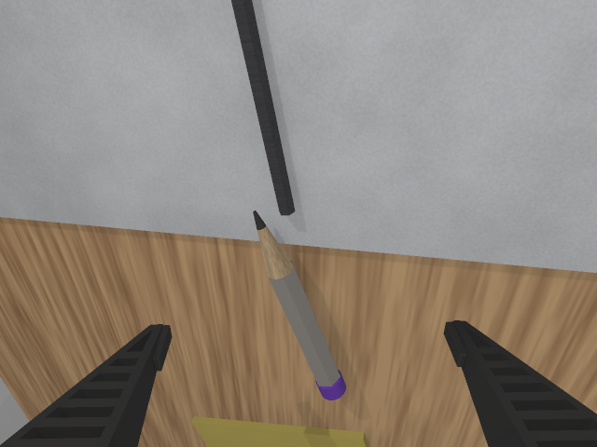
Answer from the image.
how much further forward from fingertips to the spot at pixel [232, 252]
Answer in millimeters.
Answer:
33 mm
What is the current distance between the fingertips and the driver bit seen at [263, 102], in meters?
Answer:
0.070 m
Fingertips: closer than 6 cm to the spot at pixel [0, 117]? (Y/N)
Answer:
N
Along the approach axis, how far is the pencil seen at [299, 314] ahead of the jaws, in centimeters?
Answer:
1.4 cm
